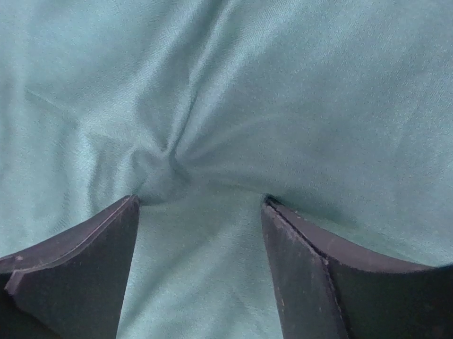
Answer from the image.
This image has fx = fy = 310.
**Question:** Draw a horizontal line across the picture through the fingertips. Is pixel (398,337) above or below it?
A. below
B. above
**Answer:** A.

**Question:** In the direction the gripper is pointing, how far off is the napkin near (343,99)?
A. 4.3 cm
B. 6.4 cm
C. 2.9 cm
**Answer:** C.

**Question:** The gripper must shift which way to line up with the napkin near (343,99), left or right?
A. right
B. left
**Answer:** A.

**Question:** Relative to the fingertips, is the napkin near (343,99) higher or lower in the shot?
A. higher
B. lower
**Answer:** A.

